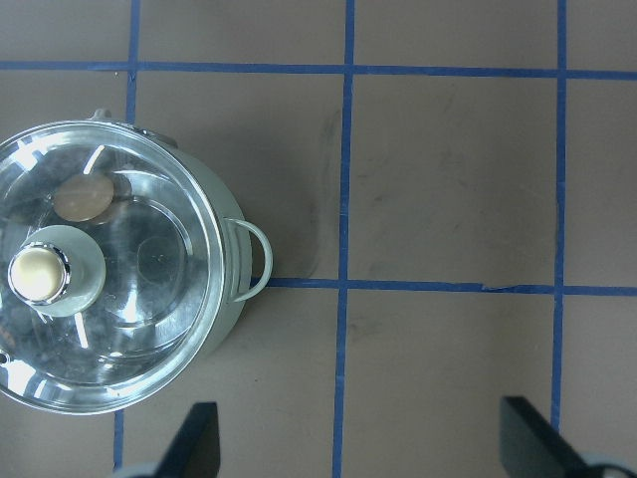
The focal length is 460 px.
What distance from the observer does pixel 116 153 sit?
0.391m

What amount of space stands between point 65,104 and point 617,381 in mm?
685

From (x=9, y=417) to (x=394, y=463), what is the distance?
43.4cm

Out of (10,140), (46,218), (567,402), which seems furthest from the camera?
(567,402)

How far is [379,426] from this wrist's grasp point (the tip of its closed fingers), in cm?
38.1

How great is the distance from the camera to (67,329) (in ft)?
1.322

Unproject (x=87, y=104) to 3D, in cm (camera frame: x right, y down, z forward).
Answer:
(-26.5, -14.7, 51.2)

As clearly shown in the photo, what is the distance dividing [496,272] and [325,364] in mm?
213

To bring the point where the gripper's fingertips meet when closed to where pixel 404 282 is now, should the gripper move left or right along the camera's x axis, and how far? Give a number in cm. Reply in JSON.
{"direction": "right", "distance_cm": 7.7}

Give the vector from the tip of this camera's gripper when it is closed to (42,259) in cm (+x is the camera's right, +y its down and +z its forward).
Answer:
(-20.5, -4.4, 15.5)

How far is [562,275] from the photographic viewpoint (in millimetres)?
505

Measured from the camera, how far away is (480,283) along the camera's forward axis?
506mm

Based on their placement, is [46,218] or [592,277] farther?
[592,277]

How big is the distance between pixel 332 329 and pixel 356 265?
75mm

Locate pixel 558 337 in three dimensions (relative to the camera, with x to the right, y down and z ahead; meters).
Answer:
(0.258, 0.111, 0.505)

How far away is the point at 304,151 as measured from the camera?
509mm

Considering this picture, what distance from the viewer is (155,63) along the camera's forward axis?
0.512 meters

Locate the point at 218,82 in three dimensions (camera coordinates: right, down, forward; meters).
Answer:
(-0.118, -0.171, 0.511)

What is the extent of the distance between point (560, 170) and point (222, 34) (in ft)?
1.323

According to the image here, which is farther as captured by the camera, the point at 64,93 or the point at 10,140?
the point at 64,93

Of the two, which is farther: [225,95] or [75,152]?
[225,95]

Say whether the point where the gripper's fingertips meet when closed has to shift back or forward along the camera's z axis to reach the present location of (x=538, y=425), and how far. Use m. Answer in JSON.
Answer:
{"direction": "back", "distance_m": 0.036}

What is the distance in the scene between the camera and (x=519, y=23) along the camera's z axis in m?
0.507

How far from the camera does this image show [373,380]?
0.507 meters

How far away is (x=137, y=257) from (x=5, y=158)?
0.445 ft

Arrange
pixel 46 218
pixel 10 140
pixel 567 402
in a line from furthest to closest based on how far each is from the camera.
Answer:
pixel 567 402
pixel 46 218
pixel 10 140

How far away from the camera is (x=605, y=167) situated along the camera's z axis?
1.655ft
